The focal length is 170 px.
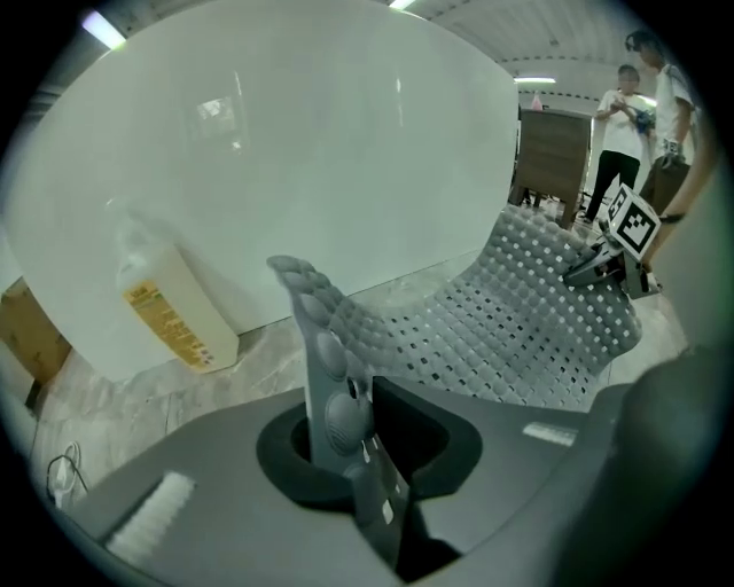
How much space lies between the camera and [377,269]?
38.4cm

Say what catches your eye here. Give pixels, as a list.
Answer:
- ridged strip (322, 357)
- white bathtub (288, 150)
- mat (516, 322)
- cream bottle (173, 304)

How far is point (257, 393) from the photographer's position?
0.221 m

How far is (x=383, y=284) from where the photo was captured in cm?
40.0

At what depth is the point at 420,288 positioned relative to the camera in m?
0.378

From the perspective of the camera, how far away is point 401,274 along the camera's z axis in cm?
41.6

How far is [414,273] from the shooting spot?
1.392ft

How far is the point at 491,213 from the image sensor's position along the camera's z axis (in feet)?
1.426

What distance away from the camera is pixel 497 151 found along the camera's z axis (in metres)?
0.318

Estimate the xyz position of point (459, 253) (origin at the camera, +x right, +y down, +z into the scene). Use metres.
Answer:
(0.270, -0.115, 0.465)
